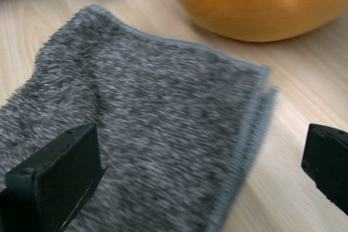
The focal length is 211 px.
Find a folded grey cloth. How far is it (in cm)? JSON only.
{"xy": [142, 134], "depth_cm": 14.3}
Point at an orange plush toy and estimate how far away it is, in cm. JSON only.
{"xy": [268, 16], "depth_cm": 13.4}
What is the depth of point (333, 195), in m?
0.074
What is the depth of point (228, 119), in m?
0.141
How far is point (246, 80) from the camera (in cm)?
15.3
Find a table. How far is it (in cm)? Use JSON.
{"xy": [315, 82], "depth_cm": 15.5}
